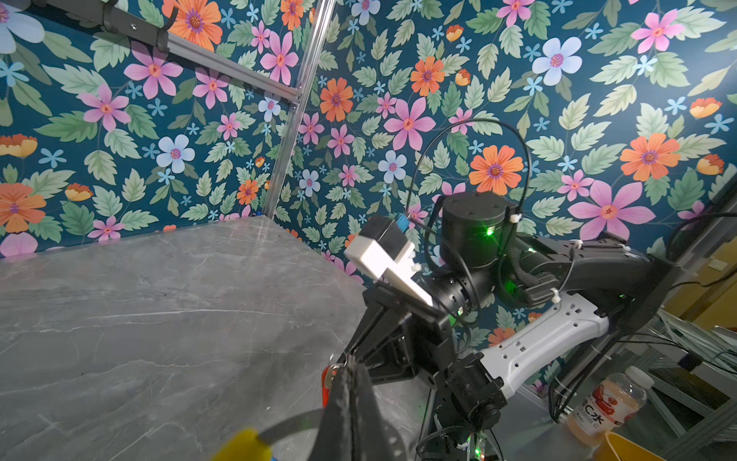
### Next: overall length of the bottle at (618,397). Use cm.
19.9 cm

